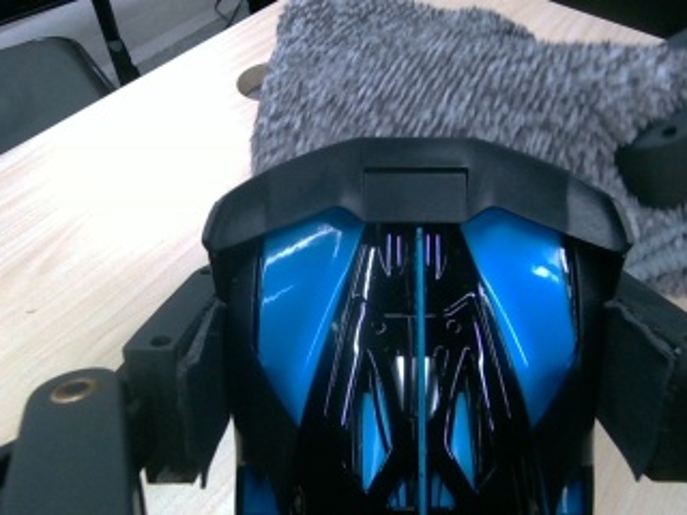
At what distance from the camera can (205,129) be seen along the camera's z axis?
334 millimetres

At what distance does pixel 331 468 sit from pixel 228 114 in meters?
0.314

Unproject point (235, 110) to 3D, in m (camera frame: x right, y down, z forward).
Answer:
(-0.079, -0.108, 0.345)

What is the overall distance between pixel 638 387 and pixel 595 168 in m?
0.062

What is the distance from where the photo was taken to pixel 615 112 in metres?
0.105

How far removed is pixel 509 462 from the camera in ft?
0.234

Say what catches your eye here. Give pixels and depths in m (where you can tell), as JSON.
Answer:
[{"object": "small dark round disc", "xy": [254, 76]}, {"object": "grey knitted cloth", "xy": [460, 86], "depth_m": 0.113}]

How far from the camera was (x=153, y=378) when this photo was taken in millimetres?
67

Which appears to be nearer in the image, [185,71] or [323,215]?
[323,215]

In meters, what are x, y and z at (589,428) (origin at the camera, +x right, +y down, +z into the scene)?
(0.040, 0.028, 0.074)

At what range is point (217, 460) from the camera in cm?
20.8

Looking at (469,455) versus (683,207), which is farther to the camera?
(683,207)

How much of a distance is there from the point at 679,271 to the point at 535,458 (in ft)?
0.256

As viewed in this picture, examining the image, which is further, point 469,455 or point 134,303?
point 134,303

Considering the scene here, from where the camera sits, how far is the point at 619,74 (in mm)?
106

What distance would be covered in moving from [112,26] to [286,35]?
2.096ft

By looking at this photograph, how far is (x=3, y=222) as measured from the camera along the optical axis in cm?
29.1

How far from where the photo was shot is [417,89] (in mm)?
115
